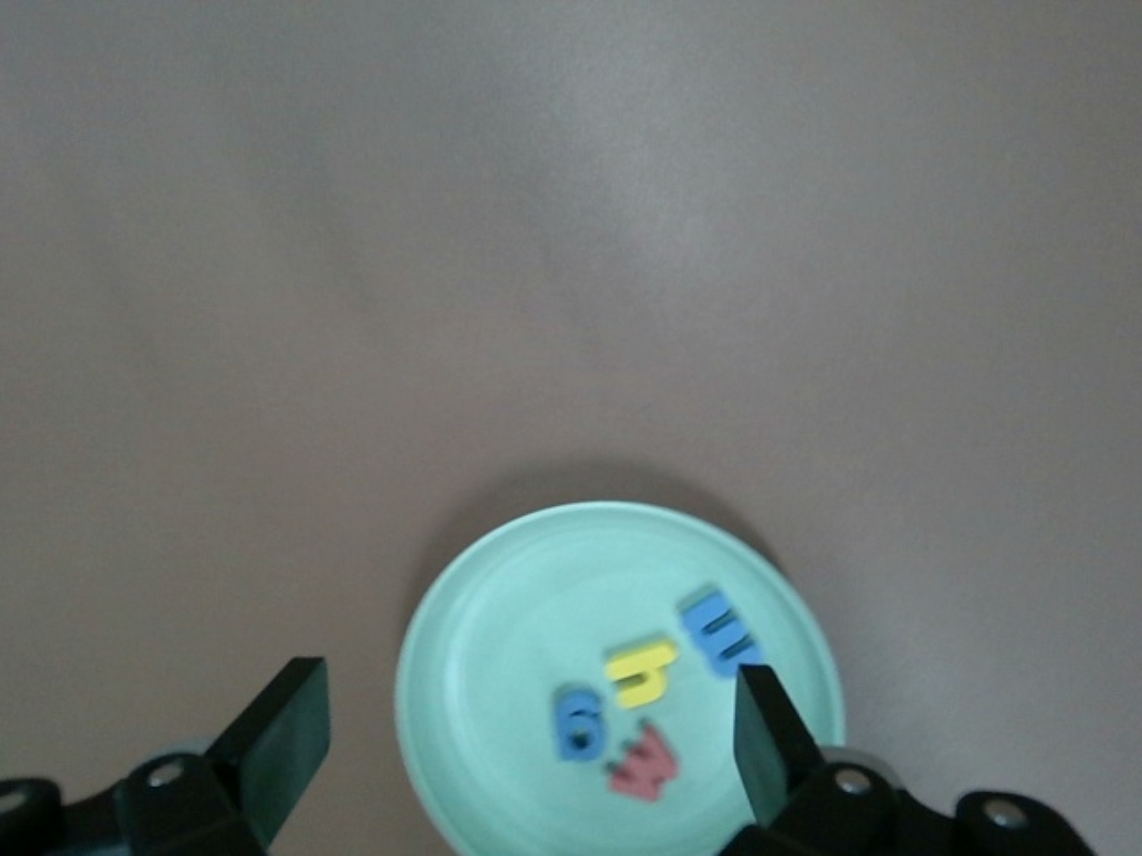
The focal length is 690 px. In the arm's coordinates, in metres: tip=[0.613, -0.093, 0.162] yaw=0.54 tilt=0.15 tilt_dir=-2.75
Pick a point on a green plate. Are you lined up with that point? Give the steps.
Green plate: pixel (580, 584)
Spot straight below the gripper: (606, 546)
Error right in the image ≈ -0.013 m
Error up in the image ≈ -0.019 m
Image right, in the arm's axes = (cos(yaw), sin(yaw)) = (cos(0.54), sin(0.54)) = (0.858, 0.514)
Image up, in the arm's axes = (-sin(yaw), cos(yaw)) = (-0.514, 0.858)
Move = error right * image right + error up * image up = -0.013 * (0.858, 0.514) + (-0.019) * (-0.514, 0.858) = (-0.001, -0.023) m
Goal = tip + move = (0.613, -0.093) + (-0.001, -0.023) = (0.612, -0.116) m
Length of the move = sqrt((-0.001)^2 + (-0.023)^2) = 0.023 m
Lined up (within 0.02 m)? 0.023 >= 0.02, so no
